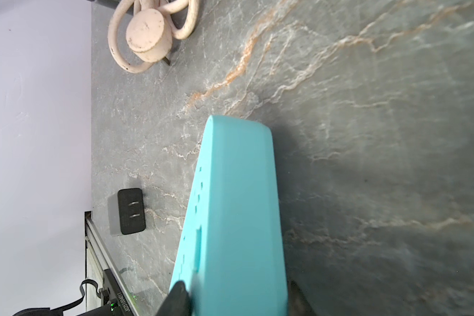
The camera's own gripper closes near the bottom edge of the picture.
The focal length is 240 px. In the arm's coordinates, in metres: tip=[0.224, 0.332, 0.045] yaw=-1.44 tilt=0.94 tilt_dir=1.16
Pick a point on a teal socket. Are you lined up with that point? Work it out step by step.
Teal socket: pixel (237, 229)
Going straight down, the gripper lands at: (294, 266)
Offset right in the picture ≈ 0.006 m (measured in the arm's xy plane; from this camera angle, the point appears left of the landing spot)
Offset up in the picture ≈ 0.027 m
Picture right, in the arm's axes = (cos(yaw), sin(yaw)) = (cos(-1.44), sin(-1.44)) = (0.130, -0.991)
Picture up, in the arm's axes = (-sin(yaw), cos(yaw)) = (0.991, 0.130)
Move = offset right × picture right + offset up × picture up = 0.006 × (0.130, -0.991) + 0.027 × (0.991, 0.130) = (0.028, -0.002) m
Target = tip + move = (0.224, 0.332) + (0.028, -0.002) = (0.252, 0.330) m
Distance to move = √(0.028² + (-0.002)²) = 0.028 m
Lined up (within 0.02 m)? 0.028 ≥ 0.02, so no
